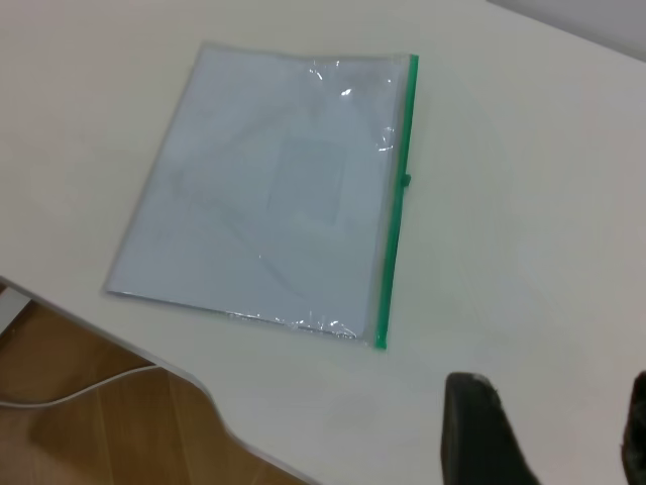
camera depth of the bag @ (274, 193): 57.4 centimeters
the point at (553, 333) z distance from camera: 51.2 centimeters
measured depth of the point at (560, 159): 60.5 centimeters
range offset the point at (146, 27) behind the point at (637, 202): 10.3 centimeters
